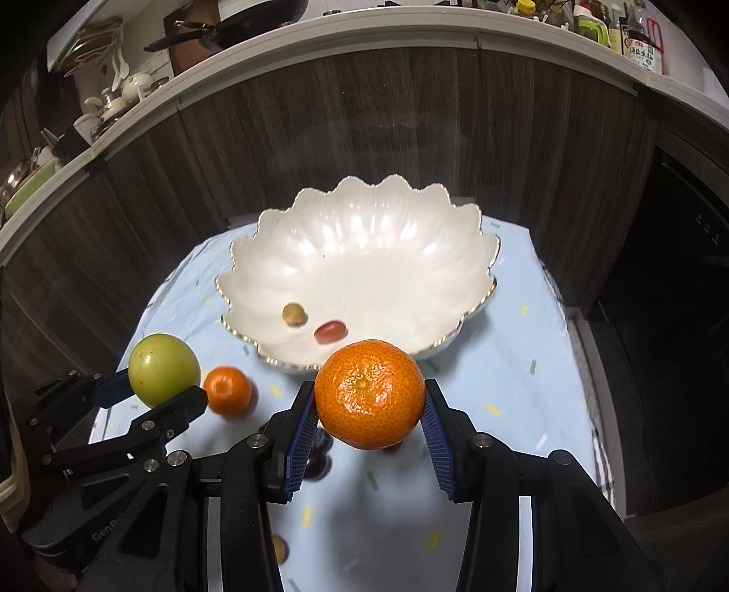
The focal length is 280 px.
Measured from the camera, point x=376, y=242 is 14.0 in away.
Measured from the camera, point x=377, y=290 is 12.0 in away.
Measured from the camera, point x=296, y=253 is 13.7 in away.
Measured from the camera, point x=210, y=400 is 8.4 in away.
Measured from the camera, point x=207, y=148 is 17.9 in away.
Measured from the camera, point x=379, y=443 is 3.9 in away.
